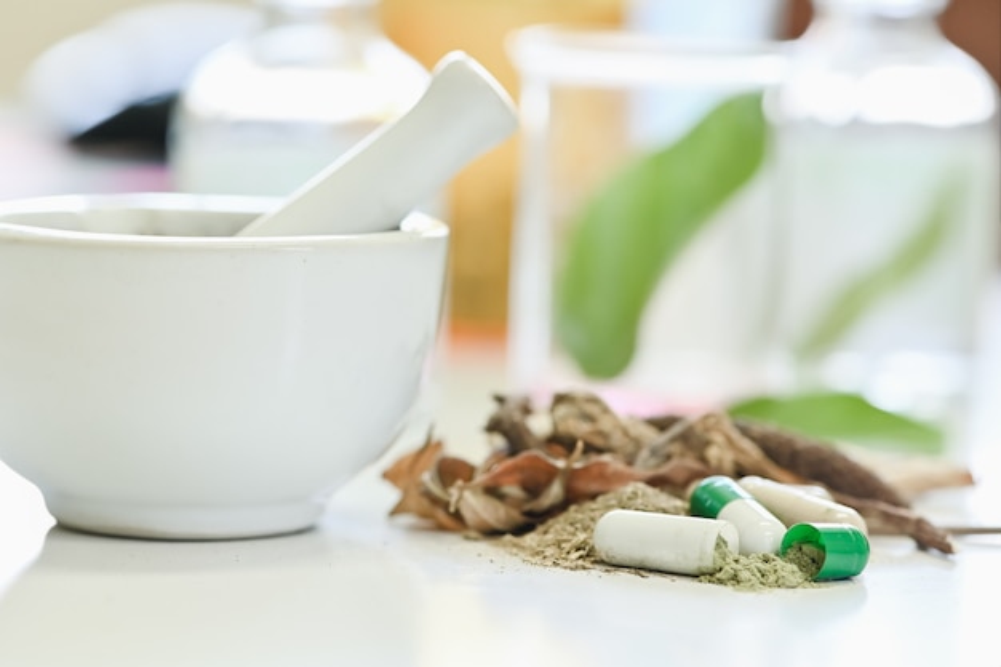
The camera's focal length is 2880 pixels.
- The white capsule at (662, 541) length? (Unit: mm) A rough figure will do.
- About 20 millimetres
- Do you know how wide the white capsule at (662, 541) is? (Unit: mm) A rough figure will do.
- About 8 millimetres
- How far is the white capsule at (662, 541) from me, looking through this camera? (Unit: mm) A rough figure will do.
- About 397 millimetres
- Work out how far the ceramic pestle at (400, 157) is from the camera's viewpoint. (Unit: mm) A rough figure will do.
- About 418 millimetres
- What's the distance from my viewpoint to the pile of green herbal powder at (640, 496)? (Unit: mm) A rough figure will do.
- About 411 millimetres
